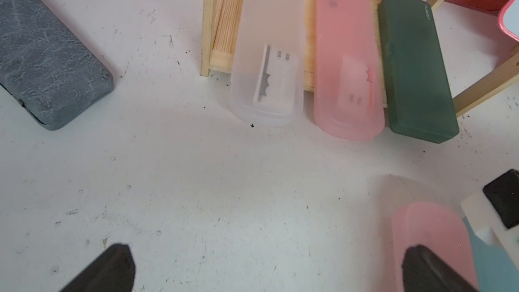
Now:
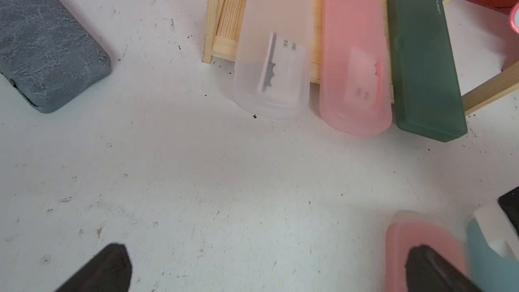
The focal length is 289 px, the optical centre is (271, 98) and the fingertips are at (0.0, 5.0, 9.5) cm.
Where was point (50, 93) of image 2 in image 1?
[56, 110]
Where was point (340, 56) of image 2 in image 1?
[332, 64]
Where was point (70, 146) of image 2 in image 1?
[76, 160]
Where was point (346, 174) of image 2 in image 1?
[343, 178]
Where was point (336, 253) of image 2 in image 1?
[335, 255]
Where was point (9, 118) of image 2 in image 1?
[18, 136]
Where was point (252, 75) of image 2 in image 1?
[248, 86]
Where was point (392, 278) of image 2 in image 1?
[391, 274]
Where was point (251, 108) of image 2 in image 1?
[248, 117]
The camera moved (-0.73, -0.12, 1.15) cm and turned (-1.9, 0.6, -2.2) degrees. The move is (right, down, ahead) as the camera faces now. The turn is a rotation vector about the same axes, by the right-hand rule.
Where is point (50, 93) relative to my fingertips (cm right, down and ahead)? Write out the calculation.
In image 1: (56, 110)
Lens distortion: small
With the camera's turn undone = (56, 110) rotated by (1.9, -0.6, 2.2) degrees = (51, 92)
Parallax in x = 51 - 50 = 1 px, too small to triangulate
Estimated depth: about 22.6 cm
Right of the camera = (x - centre x) * depth / focal length = (50 - 271) * 22.6 / 289 = -17.3 cm
Down from the camera = (y - centre y) * depth / focal length = (93 - 98) * 22.6 / 289 = -0.4 cm
From the fingertips = (right, down, depth) - fingertips = (-17.3, -0.4, 22.6) - (0.0, 5.0, 9.5) = (-17.3, -5.4, 13.1) cm
Between the fingers? no
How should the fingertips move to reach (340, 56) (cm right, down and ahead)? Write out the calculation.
In image 1: (332, 64)
Lens distortion: small
With the camera's turn undone = (332, 64) rotated by (1.9, -0.6, 2.2) degrees = (331, 57)
Parallax in x = 331 - 340 = -9 px, too small to triangulate
Estimated depth: about 31.3 cm
Right of the camera: about 7.5 cm
Down from the camera: about -4.3 cm
From the fingertips = (right, down, depth) - fingertips = (7.5, -4.3, 31.3) - (0.0, 5.0, 9.5) = (7.5, -9.3, 21.8) cm
Between the fingers? no
